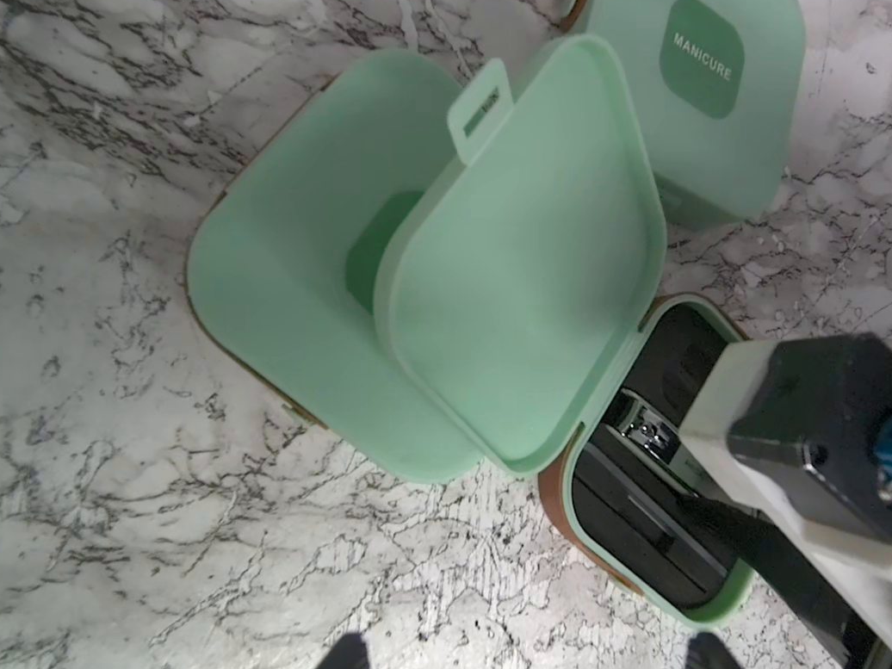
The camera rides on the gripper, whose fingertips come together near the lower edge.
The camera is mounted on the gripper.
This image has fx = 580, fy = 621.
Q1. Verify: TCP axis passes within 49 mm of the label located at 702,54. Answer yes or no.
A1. No.

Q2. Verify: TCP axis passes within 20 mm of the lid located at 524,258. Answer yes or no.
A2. No.

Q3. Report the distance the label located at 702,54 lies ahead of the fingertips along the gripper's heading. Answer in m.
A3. 0.188

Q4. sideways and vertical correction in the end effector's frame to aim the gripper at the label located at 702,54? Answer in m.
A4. 0.075 right, 0.077 up

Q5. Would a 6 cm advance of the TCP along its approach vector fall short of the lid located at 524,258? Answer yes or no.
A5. Yes.

